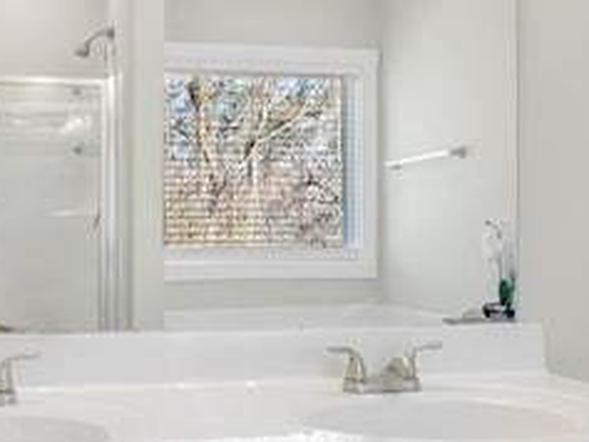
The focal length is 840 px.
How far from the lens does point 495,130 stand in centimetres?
189

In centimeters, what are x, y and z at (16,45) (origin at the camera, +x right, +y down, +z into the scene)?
(-53, -33, 155)

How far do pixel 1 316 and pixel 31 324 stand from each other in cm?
6

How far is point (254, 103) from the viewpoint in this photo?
1.72m

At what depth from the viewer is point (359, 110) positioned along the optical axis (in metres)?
1.80

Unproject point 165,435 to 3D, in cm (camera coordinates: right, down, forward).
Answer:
(-19, 31, 120)

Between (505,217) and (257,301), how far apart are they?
564mm

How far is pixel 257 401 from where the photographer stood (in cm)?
149

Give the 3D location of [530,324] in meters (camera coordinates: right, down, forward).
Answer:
(0.48, 0.22, 1.88)

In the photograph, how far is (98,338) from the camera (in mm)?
1578

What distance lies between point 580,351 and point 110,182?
3.47 ft

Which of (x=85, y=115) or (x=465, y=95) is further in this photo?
(x=465, y=95)

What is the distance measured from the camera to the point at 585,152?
1930 millimetres

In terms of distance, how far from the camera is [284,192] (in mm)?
1748

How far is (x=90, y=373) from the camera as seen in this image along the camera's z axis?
1565mm

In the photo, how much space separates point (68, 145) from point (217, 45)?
359 mm

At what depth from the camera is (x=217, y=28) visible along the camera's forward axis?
5.56 feet

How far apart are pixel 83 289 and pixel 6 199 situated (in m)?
0.23

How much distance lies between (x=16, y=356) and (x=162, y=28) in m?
0.70
